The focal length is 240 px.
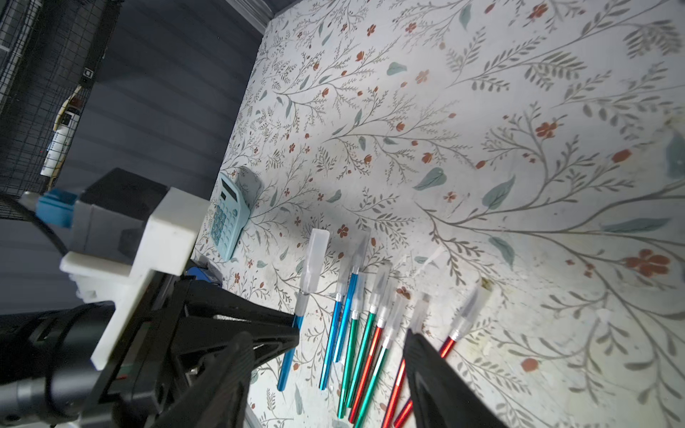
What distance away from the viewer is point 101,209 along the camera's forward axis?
95 mm

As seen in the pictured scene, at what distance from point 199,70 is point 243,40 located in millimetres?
151

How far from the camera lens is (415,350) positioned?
85mm

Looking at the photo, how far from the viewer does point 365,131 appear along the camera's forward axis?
32.7cm

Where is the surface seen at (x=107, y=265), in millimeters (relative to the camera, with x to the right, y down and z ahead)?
(-100, 23, 107)

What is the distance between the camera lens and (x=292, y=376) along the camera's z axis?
0.312m

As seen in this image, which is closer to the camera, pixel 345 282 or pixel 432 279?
pixel 432 279

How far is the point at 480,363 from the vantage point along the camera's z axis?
0.190 metres

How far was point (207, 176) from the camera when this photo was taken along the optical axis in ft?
2.127

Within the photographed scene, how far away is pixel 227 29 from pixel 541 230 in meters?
0.765

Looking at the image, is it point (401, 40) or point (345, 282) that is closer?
point (345, 282)

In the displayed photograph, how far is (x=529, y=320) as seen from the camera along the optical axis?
0.582 ft

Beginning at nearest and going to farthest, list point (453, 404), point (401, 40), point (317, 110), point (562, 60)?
1. point (453, 404)
2. point (562, 60)
3. point (401, 40)
4. point (317, 110)

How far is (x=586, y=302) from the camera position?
0.529ft

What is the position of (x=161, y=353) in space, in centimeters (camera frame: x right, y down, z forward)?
(-9.0, 7.1, 12.8)

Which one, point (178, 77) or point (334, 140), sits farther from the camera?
point (178, 77)

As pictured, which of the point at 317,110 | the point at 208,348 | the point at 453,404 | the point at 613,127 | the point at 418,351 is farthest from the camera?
the point at 317,110

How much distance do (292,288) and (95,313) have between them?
22.3 cm

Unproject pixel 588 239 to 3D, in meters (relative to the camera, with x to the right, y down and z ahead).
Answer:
(0.180, 0.020, 0.167)

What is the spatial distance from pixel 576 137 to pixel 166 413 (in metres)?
0.279

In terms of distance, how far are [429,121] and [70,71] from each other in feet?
1.724

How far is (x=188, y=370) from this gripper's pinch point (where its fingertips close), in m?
0.100

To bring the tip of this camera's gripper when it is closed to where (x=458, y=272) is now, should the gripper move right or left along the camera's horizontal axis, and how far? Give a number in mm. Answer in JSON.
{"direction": "right", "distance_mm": 114}

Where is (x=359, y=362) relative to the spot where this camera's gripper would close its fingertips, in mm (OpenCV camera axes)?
(29, 98, 156)

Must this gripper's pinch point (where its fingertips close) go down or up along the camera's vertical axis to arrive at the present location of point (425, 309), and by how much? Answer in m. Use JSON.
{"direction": "down", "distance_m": 0.037}

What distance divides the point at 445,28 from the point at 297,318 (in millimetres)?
333

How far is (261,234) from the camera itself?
1.423 feet
